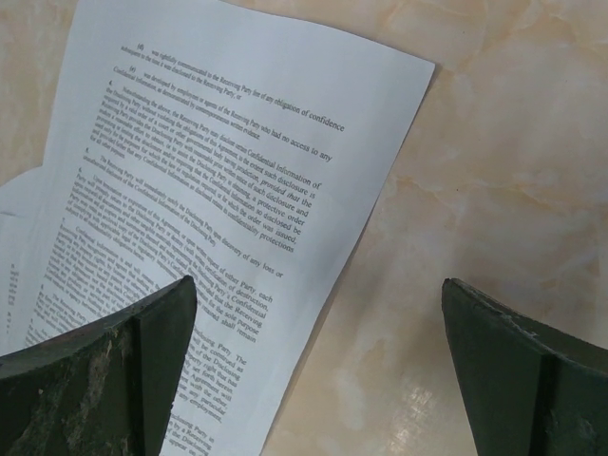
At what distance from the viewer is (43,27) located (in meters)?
0.29

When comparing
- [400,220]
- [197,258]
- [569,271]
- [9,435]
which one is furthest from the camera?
[197,258]

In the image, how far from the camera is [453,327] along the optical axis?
134 mm

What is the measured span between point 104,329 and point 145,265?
146mm

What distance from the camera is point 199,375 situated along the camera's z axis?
21.4cm

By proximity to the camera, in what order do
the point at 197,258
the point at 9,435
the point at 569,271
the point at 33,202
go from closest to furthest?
the point at 9,435, the point at 569,271, the point at 197,258, the point at 33,202

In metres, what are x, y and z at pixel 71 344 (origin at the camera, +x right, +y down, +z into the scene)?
(-0.049, 0.025, 0.090)

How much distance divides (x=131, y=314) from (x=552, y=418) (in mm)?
97

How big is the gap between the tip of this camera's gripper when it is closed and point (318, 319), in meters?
0.04

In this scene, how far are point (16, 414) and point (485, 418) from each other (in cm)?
10.4

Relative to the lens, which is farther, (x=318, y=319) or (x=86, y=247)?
(x=86, y=247)

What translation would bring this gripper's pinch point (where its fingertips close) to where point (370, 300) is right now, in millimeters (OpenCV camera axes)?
(22, 9, 20)

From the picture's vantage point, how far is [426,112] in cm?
15.7

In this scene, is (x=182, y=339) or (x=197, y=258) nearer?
(x=182, y=339)

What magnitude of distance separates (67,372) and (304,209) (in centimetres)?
12.1

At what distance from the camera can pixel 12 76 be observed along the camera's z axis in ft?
1.03

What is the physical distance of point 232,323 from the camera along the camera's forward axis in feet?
0.67

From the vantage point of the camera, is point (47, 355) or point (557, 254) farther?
point (557, 254)

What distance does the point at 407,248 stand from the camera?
0.16 metres

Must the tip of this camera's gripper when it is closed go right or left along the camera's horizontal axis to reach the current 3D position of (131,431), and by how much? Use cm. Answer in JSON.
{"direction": "left", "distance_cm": 4.7}

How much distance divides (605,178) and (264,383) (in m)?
0.16

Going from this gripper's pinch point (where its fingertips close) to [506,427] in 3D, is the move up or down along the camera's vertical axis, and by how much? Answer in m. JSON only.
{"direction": "down", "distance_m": 0.026}

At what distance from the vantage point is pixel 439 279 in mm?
154

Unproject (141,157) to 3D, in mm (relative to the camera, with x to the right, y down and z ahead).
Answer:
(-92, -40, 239)

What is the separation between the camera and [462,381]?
0.411ft

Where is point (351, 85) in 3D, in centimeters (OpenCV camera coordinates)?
(2.0, -6.1, 17.3)

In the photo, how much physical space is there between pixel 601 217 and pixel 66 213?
11.36 inches
